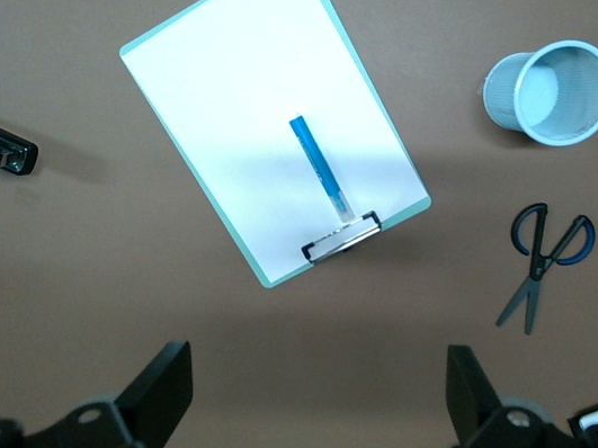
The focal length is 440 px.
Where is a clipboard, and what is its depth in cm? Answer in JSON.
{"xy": [271, 106], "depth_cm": 47.2}
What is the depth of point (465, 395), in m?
0.123
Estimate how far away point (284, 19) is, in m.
0.453
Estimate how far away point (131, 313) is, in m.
0.528
